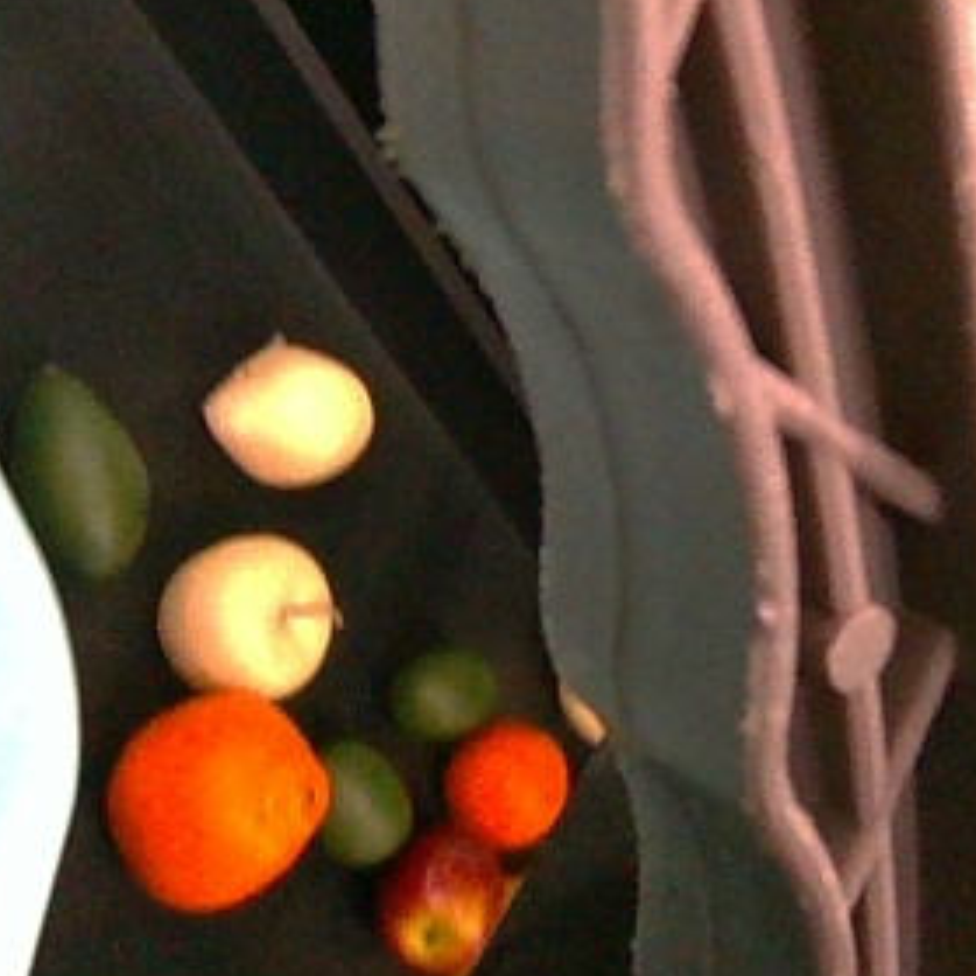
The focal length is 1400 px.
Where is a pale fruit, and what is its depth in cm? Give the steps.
Position in the image: (250, 613)
Opposite edges: (162, 601), (332, 625)
Apparent size = sqrt((332 - 162)^2 + (625 - 601)^2) = 172 px
Actual size ≈ 8.4 cm
Depth = focal length * actual size / apparent size = 1400 * 8.4 / 172 = 68.4 cm
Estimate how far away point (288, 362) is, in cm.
76.0
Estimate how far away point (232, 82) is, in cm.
78.3
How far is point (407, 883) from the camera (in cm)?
79.5
